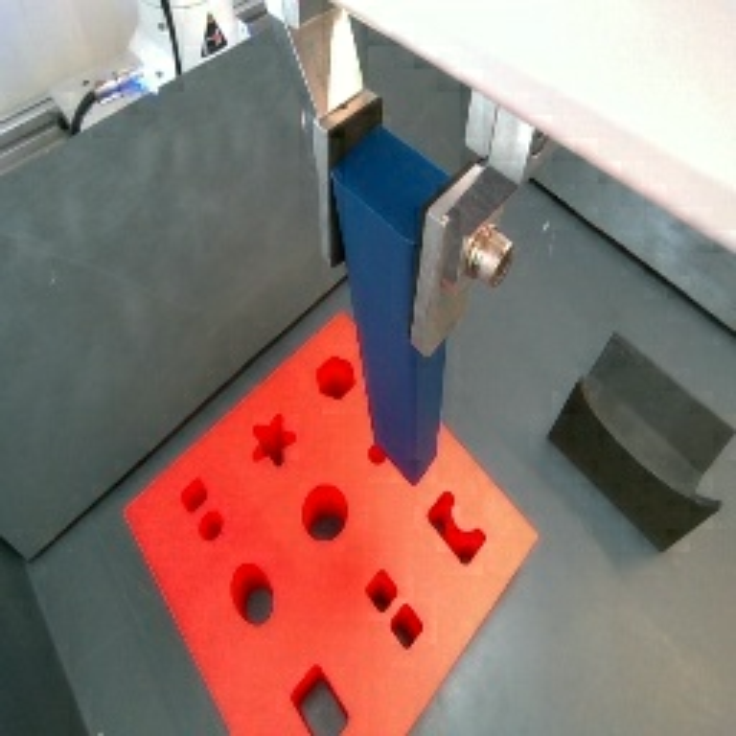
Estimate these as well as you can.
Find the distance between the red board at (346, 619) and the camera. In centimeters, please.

31.6

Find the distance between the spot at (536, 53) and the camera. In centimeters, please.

6.8

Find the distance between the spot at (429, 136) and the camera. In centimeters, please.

55.1

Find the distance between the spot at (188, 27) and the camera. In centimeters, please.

65.3

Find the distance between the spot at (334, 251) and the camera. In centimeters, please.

16.2

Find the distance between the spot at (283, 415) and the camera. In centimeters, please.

38.6

